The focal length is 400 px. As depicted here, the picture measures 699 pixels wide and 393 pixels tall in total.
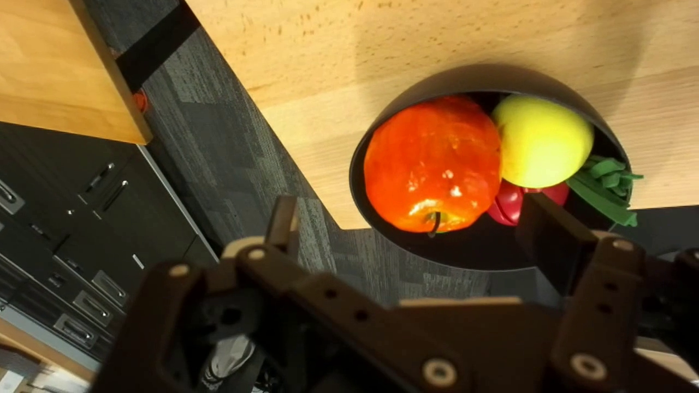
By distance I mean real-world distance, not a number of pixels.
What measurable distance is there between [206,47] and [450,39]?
4.249 ft

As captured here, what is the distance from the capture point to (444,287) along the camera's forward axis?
6.976 feet

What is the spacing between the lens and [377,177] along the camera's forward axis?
218 millimetres

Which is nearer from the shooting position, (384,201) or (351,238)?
(384,201)

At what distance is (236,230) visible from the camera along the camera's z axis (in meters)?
2.226

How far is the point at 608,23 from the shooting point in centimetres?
22.5

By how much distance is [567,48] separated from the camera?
24.1 cm

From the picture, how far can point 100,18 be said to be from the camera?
1.343m

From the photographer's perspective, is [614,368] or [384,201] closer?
[614,368]

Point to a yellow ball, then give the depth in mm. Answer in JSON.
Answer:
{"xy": [546, 142], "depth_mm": 218}

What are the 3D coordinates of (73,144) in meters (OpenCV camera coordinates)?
(-0.979, -0.193, 1.418)

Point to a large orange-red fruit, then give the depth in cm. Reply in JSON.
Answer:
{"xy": [431, 159], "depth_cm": 20.0}

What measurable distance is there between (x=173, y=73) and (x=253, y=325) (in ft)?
5.181

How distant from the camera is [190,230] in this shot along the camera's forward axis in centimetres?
211.6

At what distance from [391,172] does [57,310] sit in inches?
67.54

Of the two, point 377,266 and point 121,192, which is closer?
point 121,192

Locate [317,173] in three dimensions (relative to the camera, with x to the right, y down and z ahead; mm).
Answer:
(-33, -25, 387)

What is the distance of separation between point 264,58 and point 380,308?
26.2cm

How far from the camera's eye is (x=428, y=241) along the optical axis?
33.7 centimetres
